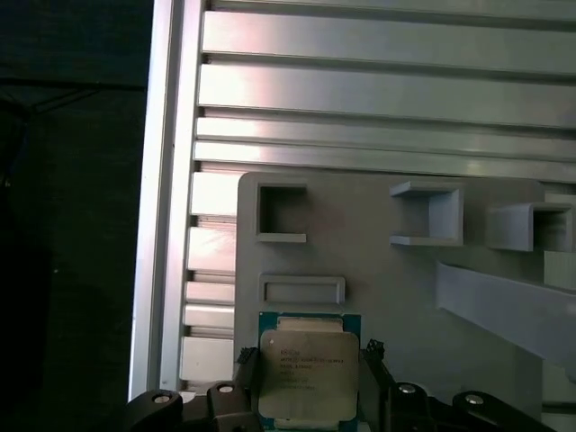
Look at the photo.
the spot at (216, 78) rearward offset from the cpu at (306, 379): 10.8cm.
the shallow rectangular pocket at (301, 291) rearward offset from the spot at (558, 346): 10.5cm.
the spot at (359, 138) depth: 25.9cm.
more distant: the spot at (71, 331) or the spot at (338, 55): The spot at (71, 331).
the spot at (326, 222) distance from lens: 25.1cm.
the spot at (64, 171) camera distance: 109.9cm.
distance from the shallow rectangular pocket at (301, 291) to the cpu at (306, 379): 8.9cm.
